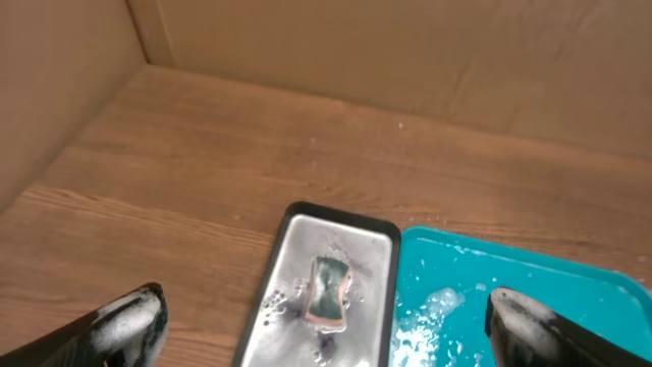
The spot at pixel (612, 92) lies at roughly 63 cm from the camera.
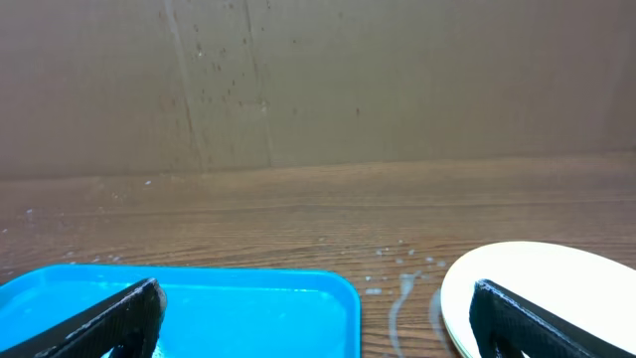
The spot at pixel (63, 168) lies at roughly 71 cm from the camera.
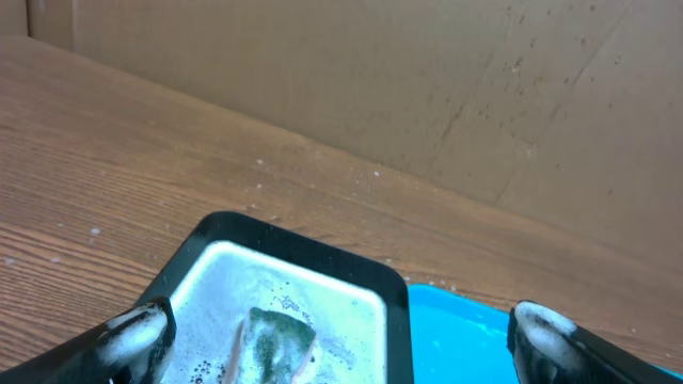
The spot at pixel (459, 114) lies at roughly 58 cm from the camera.
